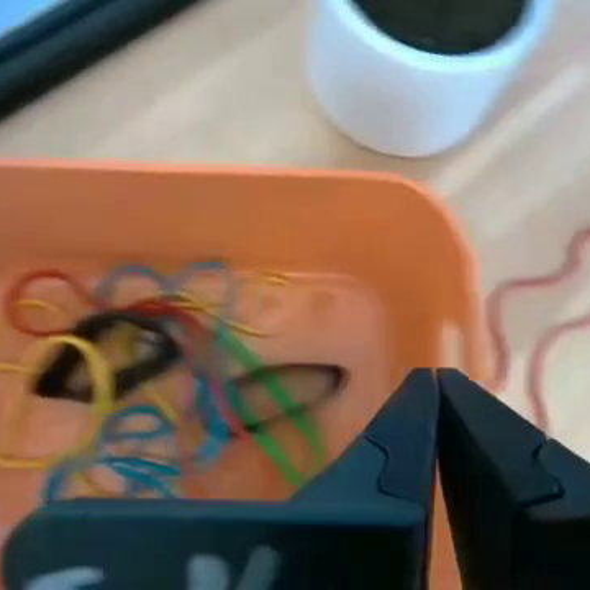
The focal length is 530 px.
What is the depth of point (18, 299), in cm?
22.0
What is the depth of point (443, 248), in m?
0.187
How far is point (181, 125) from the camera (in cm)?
25.3
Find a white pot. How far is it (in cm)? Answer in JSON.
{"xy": [405, 97], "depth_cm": 22.3}
